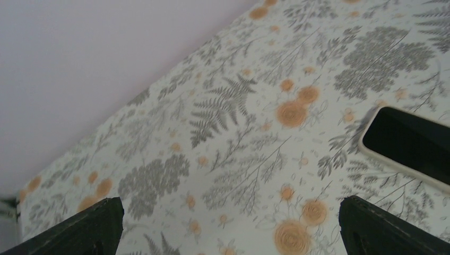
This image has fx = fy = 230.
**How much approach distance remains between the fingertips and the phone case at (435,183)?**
12.8 cm forward.

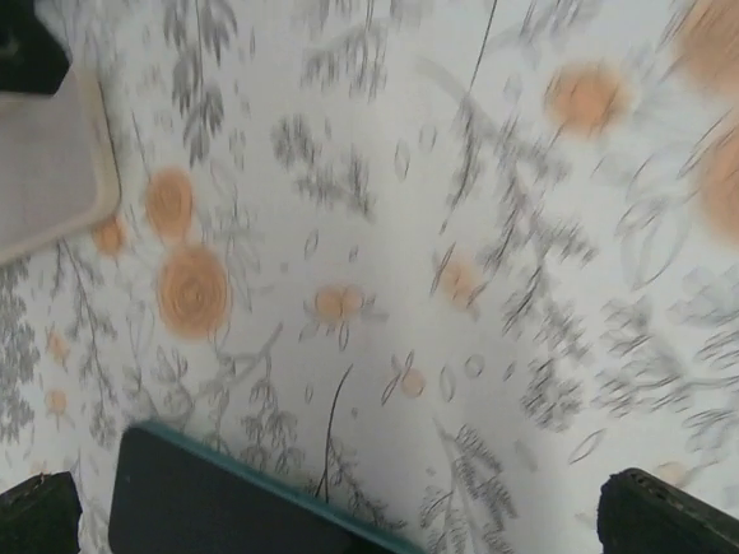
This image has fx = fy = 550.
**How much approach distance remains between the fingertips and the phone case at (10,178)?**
21.1 cm forward.

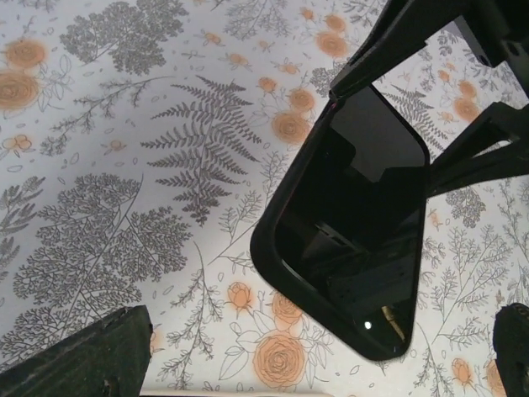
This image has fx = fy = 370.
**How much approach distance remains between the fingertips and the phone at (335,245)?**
4.0 cm forward.

